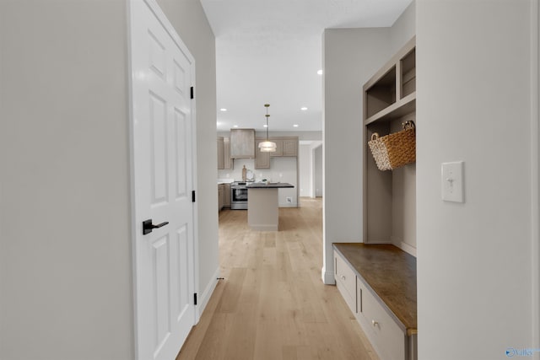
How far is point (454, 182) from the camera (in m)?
0.708
